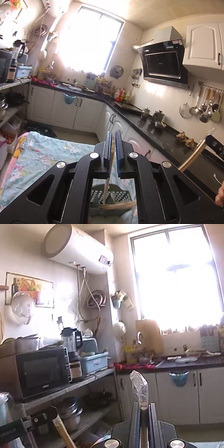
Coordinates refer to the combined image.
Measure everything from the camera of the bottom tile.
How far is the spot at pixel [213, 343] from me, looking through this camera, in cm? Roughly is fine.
186 cm
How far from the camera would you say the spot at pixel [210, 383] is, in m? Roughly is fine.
1.44 m
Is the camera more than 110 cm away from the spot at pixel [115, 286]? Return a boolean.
true
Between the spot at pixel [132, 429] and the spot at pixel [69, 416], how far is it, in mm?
1264 mm
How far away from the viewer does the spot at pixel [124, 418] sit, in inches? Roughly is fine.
72 in
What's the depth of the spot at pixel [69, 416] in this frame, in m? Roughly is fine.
1.19 m
